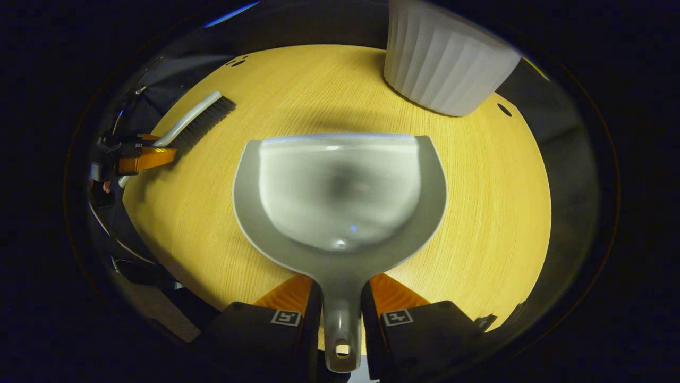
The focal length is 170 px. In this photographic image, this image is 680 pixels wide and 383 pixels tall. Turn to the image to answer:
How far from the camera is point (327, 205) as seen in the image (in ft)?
0.520

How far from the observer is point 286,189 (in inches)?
6.41

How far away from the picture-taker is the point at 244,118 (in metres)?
0.211

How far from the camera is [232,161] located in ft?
0.615

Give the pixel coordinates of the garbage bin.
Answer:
[446,64]

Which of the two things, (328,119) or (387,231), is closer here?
(387,231)

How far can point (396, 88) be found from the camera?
0.699 ft

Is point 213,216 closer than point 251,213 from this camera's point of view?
No

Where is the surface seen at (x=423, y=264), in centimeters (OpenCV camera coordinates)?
(8.6, 8.2, 14.9)

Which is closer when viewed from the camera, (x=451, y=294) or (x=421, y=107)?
(x=451, y=294)

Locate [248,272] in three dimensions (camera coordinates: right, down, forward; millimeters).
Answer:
(-101, 95, 149)

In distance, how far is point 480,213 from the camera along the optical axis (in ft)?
0.531

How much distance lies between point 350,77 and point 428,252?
13.00 inches

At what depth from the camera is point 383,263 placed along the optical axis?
122mm

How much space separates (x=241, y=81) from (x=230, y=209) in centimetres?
35.4

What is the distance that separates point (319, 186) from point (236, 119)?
0.205 metres

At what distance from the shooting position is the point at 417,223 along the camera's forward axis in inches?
5.57

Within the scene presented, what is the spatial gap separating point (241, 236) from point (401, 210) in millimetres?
172
